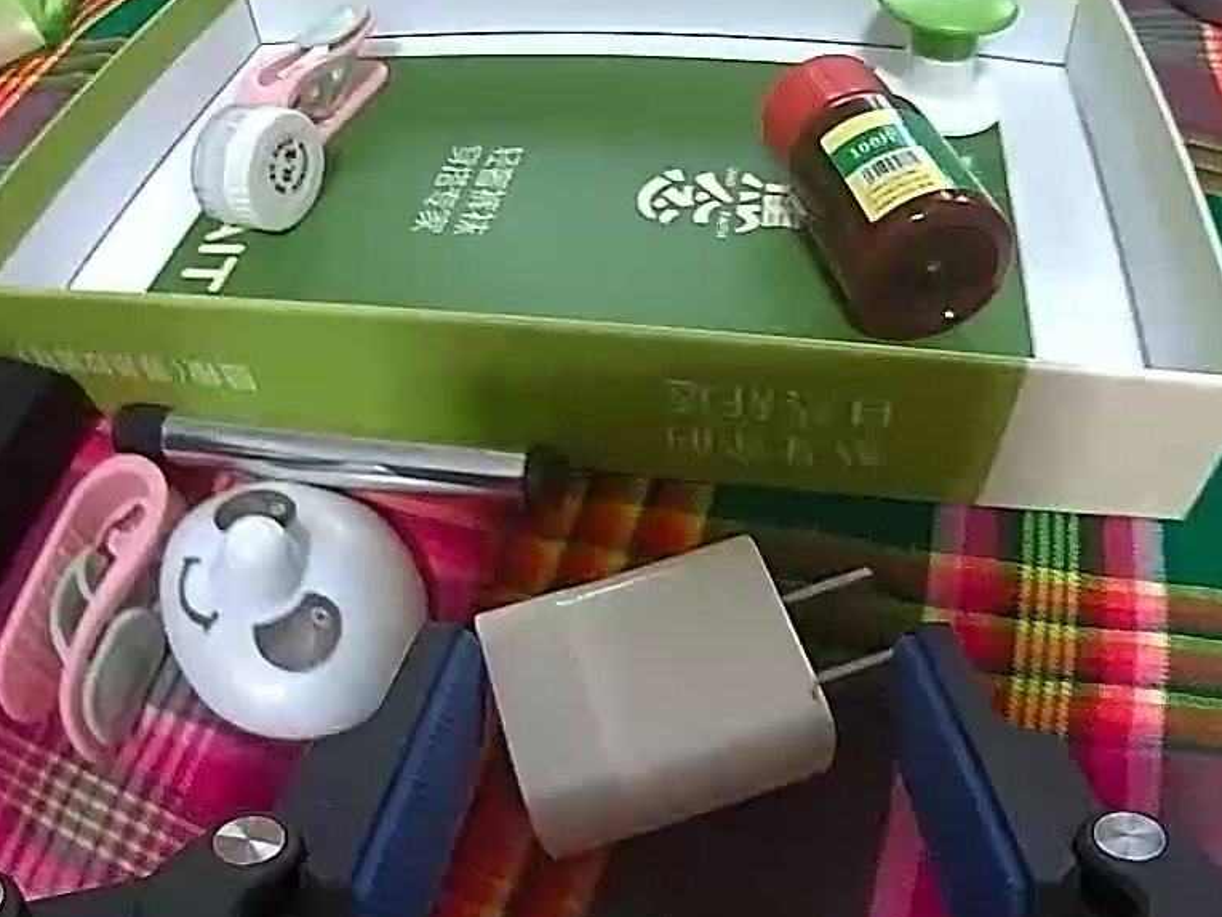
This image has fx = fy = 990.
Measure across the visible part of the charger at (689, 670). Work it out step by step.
True size: about 3.3 cm
Edge pixels: (657, 561), (729, 804)
Size in the image = sqrt((729 - 657)^2 + (804 - 561)^2) = 253 px
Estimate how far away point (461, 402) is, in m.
0.151
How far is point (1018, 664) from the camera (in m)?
0.136
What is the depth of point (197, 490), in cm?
15.2
